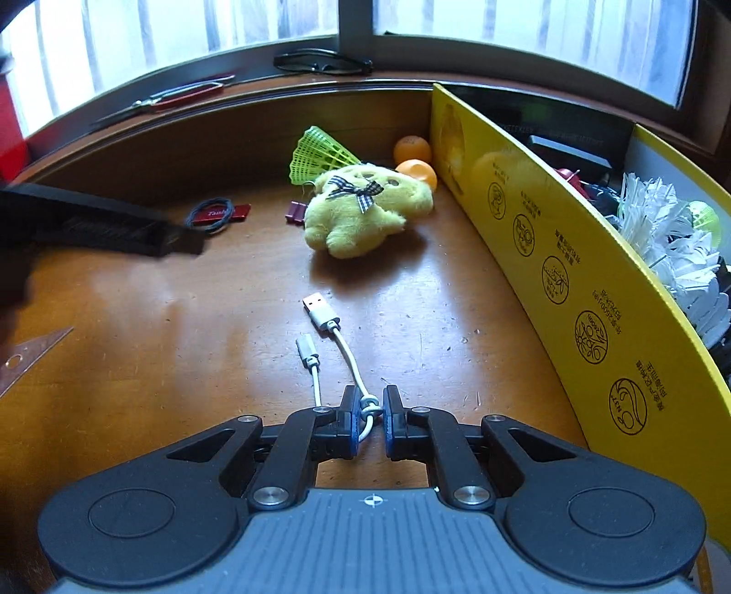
<question>From where this photo was taken, how far away is the spot at (445, 477)? Use centimetres. Just the number.</question>
<answer>6.2</answer>
<question>Which is further off, the spot at (325, 373) or the spot at (466, 253)?</question>
<answer>spot at (466, 253)</answer>
<question>closer to camera: the spot at (299, 154) or the spot at (126, 441)?</question>
<answer>spot at (126, 441)</answer>
<question>what is distance of the spot at (298, 400) to the camera
Use centimetres. Just the number.</question>
<answer>18.5</answer>
